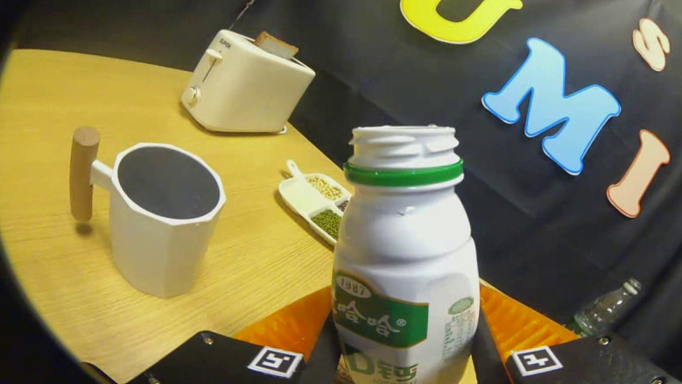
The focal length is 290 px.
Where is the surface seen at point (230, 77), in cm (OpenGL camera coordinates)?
(-20.2, 21.5, -43.4)

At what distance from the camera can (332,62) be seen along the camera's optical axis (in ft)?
2.635

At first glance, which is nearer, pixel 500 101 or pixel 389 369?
pixel 389 369

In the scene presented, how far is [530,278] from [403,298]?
2.740ft

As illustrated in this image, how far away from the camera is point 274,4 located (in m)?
0.869

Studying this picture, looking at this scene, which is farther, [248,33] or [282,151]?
[248,33]

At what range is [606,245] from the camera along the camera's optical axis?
57.2cm

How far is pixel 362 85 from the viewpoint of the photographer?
778 mm

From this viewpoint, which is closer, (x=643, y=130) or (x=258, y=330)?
(x=258, y=330)

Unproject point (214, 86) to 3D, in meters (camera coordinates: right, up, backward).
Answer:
(-0.236, 0.201, -0.441)

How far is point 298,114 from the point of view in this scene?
859mm

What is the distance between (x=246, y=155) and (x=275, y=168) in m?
0.062

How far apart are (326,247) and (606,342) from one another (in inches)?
14.43

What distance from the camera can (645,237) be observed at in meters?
0.502

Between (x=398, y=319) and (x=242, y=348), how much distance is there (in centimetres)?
5.6

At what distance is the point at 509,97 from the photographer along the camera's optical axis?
0.631m

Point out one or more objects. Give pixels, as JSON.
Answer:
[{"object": "wooden desk", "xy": [44, 109]}]

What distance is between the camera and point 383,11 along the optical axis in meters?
0.725
